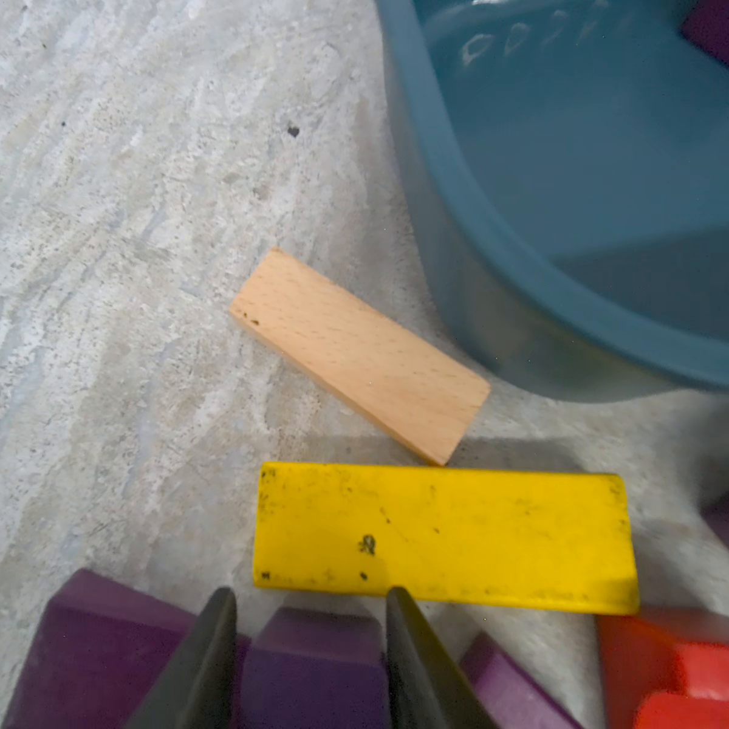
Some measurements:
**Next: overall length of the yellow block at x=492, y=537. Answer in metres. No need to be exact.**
about 0.09 metres

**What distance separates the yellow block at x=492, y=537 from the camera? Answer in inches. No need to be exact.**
about 4 inches

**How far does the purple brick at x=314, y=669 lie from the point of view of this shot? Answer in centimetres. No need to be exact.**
about 9 centimetres

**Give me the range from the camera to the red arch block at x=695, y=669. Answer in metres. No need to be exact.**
about 0.08 metres

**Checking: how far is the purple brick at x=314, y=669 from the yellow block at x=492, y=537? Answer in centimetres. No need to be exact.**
about 5 centimetres

